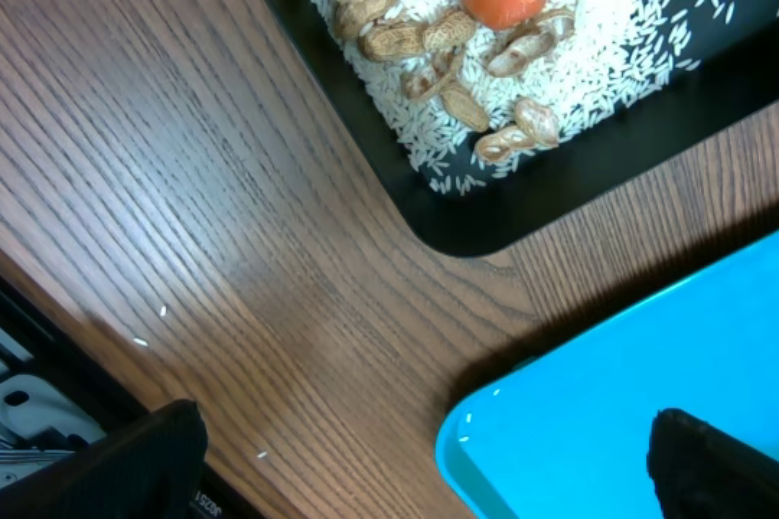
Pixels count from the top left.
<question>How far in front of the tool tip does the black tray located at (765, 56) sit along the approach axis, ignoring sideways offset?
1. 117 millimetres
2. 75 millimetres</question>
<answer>1. 117 millimetres</answer>
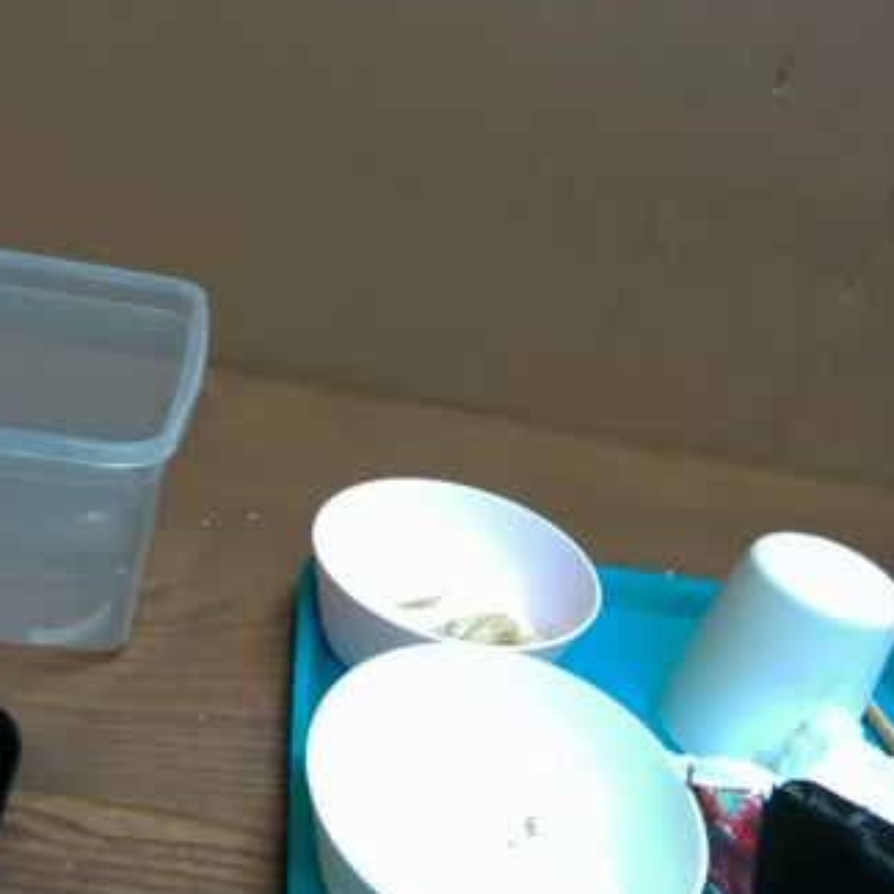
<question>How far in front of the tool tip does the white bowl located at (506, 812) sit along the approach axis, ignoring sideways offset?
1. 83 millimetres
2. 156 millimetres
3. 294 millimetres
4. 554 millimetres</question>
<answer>2. 156 millimetres</answer>
